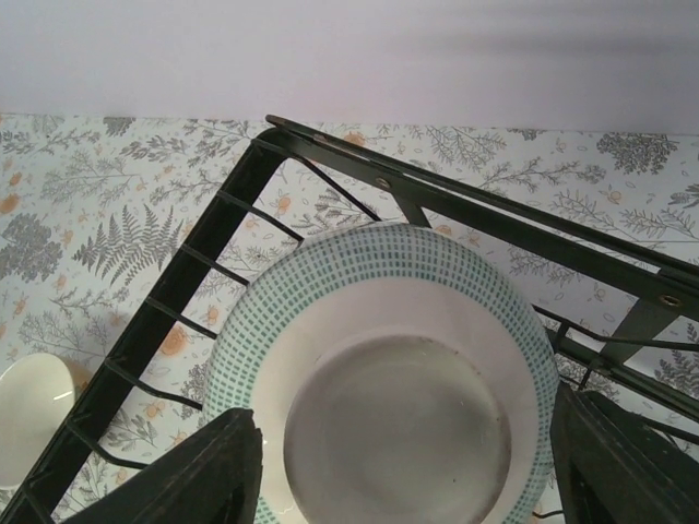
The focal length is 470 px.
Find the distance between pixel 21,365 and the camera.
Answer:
approximately 18.2 inches
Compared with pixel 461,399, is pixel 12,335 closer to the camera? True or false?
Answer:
false
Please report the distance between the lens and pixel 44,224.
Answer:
approximately 24.6 inches
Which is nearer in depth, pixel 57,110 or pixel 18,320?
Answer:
pixel 18,320
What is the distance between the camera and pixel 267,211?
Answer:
approximately 19.3 inches
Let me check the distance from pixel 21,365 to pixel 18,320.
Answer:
approximately 5.8 inches
